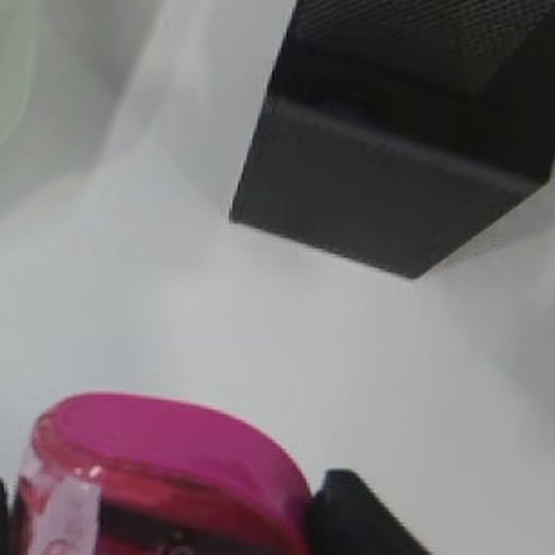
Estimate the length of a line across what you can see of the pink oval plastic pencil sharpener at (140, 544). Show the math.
Physical size ≈ 3.5 cm
Edges: (15, 544), (309, 544)
Apparent size = 309 − 15 = 294 px
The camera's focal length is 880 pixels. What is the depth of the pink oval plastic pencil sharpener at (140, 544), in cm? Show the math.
Depth = focal length × physical size ÷ apparent size = 880 × 3.5 ÷ 294 = 10.5 cm
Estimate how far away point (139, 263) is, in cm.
31.9
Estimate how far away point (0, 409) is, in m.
0.31
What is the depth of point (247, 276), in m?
0.32
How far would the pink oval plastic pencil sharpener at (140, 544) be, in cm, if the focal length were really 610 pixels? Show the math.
Depth = focal length × physical size ÷ apparent size = 610 × 3.5 ÷ 294 = 7.3 cm
